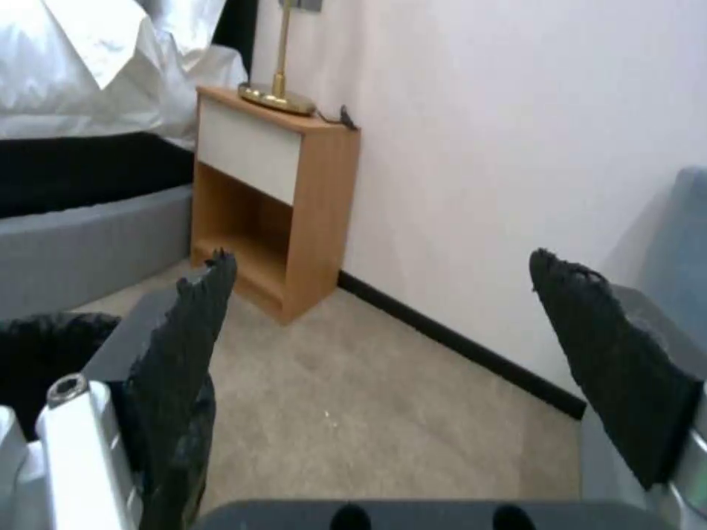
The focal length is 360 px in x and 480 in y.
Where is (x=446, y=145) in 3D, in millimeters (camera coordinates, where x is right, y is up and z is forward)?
(280, 271, 1095)

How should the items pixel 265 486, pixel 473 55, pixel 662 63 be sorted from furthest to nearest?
pixel 473 55 → pixel 662 63 → pixel 265 486

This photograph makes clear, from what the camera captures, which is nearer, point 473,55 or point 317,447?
point 317,447

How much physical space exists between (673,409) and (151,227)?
119.4 cm

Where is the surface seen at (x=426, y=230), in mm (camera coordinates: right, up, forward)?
(232, 83, 1161)

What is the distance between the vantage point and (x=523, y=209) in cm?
101.8

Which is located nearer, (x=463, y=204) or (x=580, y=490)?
(x=580, y=490)

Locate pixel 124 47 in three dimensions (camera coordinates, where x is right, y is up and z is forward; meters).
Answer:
(-0.508, 0.363, 0.805)

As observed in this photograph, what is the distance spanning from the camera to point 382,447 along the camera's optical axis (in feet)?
2.637

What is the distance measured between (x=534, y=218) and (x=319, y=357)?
0.664m

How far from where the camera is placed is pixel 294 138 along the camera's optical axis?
94.4 centimetres

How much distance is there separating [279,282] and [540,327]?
773mm

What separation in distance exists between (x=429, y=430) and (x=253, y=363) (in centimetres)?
45.2

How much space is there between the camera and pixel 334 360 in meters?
0.999

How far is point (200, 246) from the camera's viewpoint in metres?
1.191

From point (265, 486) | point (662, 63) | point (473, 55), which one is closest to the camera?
point (265, 486)

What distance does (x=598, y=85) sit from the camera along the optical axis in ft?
2.939

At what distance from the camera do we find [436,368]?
107.7cm

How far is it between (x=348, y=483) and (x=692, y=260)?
78.6 cm

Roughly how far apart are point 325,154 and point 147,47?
1.539ft

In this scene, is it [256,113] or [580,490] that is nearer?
[580,490]

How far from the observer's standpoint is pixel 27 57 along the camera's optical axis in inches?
28.70

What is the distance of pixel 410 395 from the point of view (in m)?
0.959
